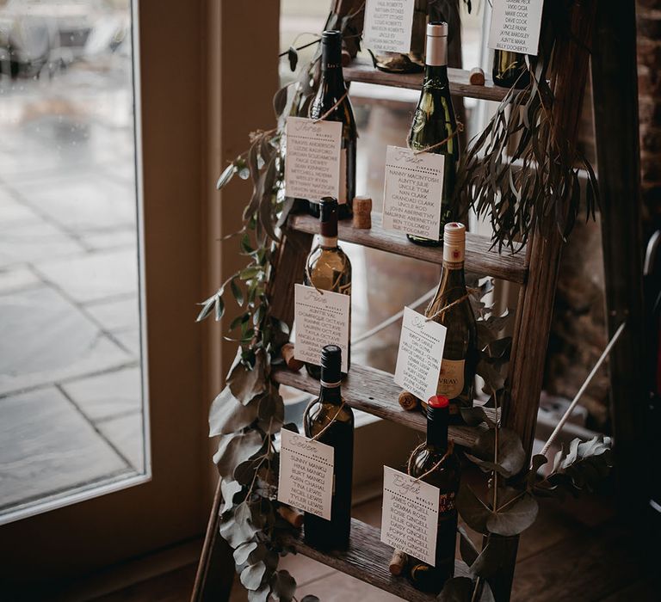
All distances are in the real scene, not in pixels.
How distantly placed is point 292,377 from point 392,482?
0.92ft

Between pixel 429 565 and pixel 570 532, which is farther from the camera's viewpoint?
pixel 570 532

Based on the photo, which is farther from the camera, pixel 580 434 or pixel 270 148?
pixel 580 434

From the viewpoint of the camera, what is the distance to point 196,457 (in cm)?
212

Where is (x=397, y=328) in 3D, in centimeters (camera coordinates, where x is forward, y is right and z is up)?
(252, 19, -8)

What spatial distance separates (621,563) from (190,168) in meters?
1.44

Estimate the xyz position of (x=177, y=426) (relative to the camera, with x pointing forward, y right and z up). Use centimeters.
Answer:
(205, -36, -30)

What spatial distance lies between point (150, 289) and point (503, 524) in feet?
3.13

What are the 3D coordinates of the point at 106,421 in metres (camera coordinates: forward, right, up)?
(2.02, -0.52, -0.28)

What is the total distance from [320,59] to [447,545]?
0.83 metres

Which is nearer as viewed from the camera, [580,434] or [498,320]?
[498,320]

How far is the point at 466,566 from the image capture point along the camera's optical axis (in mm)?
1477

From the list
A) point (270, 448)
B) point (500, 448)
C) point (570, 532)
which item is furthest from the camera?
point (570, 532)

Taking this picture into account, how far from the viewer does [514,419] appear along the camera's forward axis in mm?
1361

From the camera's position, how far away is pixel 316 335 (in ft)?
4.91

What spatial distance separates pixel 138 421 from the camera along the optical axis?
2055 mm

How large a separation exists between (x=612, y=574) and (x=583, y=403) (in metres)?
0.58

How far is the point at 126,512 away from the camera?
205cm

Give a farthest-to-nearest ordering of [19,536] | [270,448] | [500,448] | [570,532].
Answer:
[570,532], [19,536], [270,448], [500,448]

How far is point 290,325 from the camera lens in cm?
161

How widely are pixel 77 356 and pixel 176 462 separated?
355 millimetres

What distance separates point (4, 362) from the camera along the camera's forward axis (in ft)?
6.05

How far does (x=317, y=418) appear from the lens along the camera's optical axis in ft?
4.90
